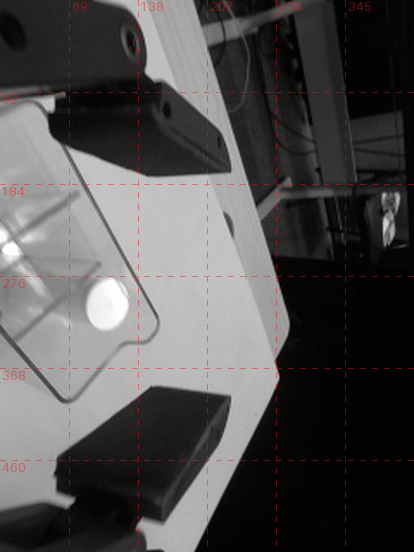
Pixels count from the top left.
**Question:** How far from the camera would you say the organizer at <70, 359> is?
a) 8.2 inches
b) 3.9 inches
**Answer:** a

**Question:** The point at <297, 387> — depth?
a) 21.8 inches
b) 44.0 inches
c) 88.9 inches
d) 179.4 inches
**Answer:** b

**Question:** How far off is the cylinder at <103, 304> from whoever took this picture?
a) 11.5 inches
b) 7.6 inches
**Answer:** b

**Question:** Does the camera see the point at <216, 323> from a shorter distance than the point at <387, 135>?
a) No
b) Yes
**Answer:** b

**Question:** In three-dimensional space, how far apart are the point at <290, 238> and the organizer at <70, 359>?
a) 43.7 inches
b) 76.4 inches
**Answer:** b

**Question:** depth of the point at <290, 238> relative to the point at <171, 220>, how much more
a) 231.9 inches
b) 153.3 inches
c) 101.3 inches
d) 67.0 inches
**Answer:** d

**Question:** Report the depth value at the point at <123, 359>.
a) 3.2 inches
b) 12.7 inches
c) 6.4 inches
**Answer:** b

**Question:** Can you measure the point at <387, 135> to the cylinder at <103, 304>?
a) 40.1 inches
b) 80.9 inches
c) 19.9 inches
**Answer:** b

